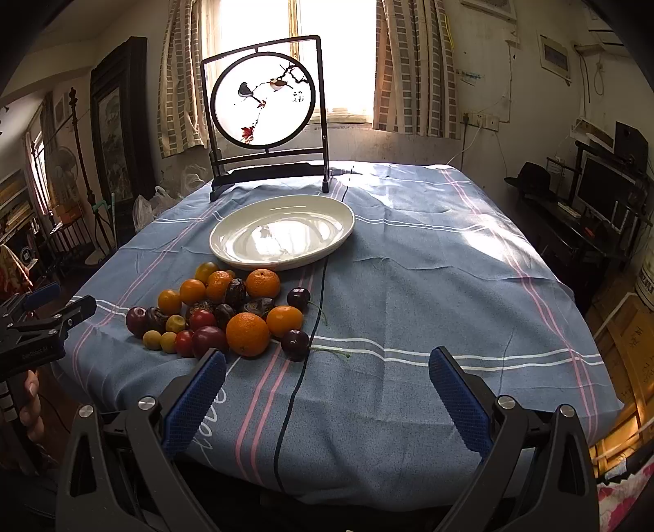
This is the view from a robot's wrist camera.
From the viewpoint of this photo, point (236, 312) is 11 in away.
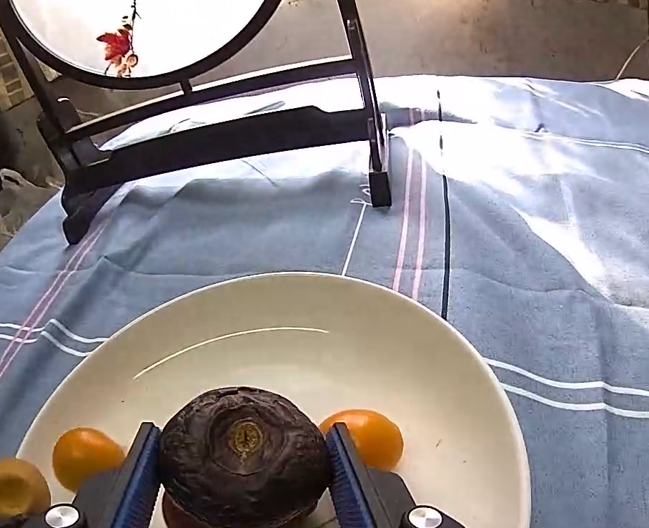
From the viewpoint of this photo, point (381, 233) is 13 in away.
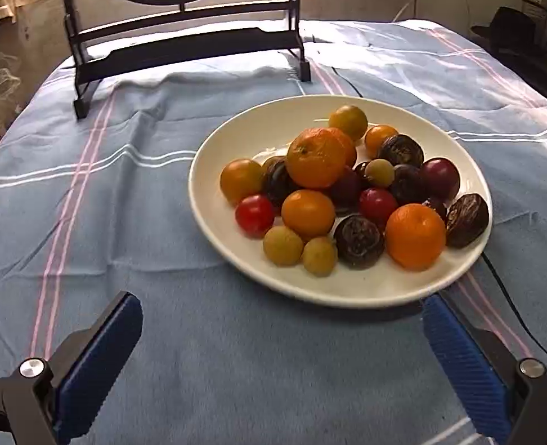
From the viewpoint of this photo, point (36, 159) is 14 in away.
